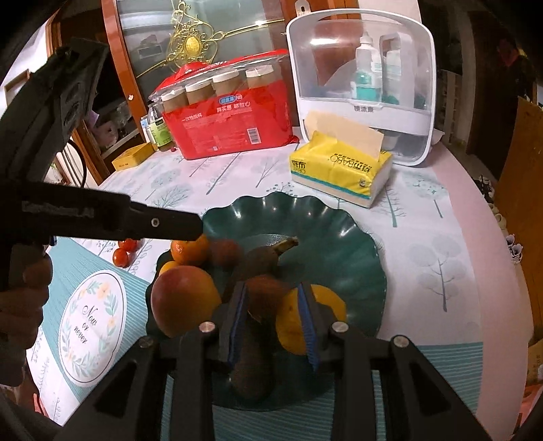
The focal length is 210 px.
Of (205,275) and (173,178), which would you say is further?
(173,178)

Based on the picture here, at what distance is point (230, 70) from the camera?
30.9 centimetres

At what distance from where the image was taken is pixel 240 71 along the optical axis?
31.3 cm

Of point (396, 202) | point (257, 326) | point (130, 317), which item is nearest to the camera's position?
point (257, 326)

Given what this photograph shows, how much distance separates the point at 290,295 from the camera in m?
0.145

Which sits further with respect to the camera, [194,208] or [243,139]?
[243,139]

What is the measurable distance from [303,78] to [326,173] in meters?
0.192

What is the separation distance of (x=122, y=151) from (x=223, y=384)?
5.731 feet

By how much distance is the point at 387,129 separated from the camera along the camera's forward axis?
26.4 cm

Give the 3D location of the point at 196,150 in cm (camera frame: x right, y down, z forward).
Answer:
(-18.4, -20.2, 45.0)

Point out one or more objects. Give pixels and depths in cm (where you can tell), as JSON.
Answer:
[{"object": "yellow box", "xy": [132, 158], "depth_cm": 56.9}, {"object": "red lychee", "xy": [266, 288]}, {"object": "banana", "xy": [268, 258], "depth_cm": 19.1}]

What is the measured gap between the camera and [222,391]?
12.2 cm

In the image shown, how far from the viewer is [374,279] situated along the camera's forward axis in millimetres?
163

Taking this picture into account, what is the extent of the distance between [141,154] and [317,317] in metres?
0.773

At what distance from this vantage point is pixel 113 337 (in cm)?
18.1

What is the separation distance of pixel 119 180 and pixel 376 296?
0.757m

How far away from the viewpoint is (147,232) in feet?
0.312

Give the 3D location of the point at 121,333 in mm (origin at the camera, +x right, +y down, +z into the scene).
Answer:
(-187, 124, 185)
